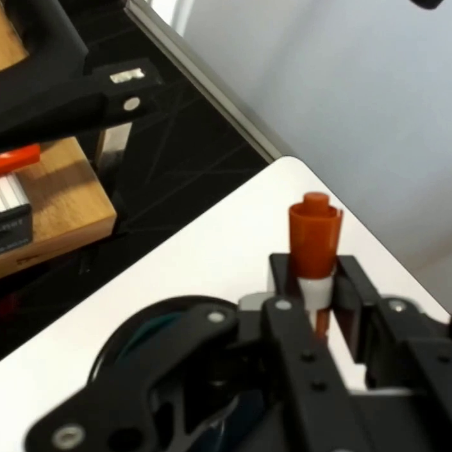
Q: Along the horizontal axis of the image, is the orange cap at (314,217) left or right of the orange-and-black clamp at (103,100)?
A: right
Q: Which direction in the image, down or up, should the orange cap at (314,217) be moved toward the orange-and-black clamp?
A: up
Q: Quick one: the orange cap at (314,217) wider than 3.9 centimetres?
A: no
